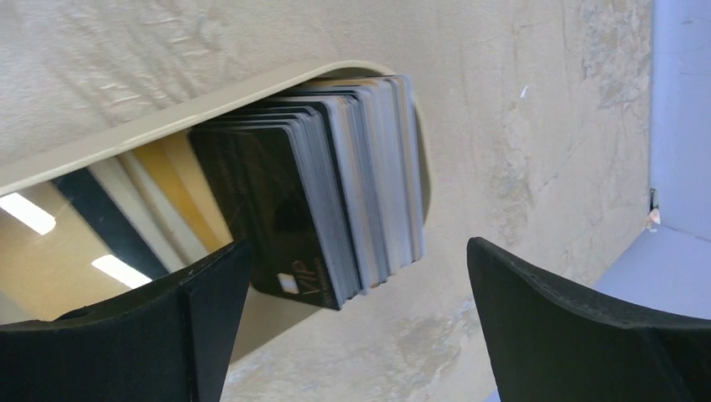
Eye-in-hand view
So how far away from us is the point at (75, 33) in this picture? 12.3 cm
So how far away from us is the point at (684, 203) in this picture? 41.3 cm
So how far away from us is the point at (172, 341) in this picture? 8.7 cm
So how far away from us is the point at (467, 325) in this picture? 31.5 cm
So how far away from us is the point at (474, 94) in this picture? 22.2 cm
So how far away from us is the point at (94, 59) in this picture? 12.8 cm
